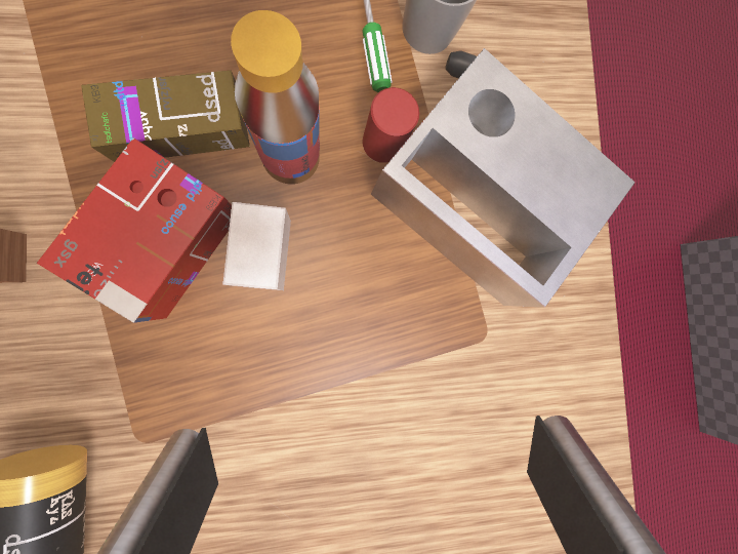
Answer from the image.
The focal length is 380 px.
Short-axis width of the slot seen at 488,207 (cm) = 3.4
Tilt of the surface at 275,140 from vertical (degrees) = 0
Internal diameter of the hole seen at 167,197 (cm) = 1.2
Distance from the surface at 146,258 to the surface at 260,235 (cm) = 7.0
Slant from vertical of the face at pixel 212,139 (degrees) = 0
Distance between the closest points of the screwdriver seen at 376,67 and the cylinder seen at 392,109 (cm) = 2.2
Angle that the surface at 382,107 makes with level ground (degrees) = 0
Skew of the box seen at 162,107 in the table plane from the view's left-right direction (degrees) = 10
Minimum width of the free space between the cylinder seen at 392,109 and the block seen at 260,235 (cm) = 8.1
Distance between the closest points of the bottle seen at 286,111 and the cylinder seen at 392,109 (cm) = 3.5
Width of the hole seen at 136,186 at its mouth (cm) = 0.8
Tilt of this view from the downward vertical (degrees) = 8
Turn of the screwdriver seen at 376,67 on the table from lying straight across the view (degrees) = 80
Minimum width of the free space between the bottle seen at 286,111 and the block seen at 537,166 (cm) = 4.7
